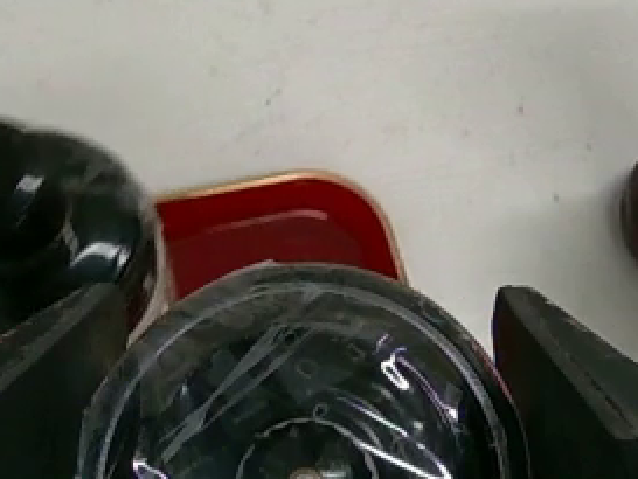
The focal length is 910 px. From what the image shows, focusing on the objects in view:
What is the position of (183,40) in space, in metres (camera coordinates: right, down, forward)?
(-0.055, -0.080, 0.367)

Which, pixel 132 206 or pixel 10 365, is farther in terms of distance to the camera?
pixel 132 206

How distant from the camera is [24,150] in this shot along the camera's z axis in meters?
0.182

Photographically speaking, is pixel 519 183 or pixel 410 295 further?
pixel 519 183

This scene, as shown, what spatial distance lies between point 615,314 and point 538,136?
0.077 meters

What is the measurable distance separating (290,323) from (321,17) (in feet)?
0.876

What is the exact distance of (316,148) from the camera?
1.162ft

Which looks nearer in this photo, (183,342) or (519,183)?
(183,342)

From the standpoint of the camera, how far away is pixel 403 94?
14.44 inches

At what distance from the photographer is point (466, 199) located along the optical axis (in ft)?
1.154

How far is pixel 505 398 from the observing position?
12.7cm

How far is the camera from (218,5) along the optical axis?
0.374 metres

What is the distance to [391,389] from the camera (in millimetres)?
127

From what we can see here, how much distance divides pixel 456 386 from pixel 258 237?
210 millimetres

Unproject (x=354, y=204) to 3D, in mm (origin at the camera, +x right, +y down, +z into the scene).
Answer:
(13, -13, 327)

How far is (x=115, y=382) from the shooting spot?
0.130 metres

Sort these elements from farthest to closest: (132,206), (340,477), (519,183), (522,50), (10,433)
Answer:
1. (522,50)
2. (519,183)
3. (132,206)
4. (340,477)
5. (10,433)

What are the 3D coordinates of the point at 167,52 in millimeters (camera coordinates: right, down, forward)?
(-61, -75, 363)

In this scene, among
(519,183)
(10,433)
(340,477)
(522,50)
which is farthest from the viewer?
(522,50)

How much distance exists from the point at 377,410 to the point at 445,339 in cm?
1.4

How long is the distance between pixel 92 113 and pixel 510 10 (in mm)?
181

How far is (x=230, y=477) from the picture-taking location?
0.124 m

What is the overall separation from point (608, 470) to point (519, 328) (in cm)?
4.3
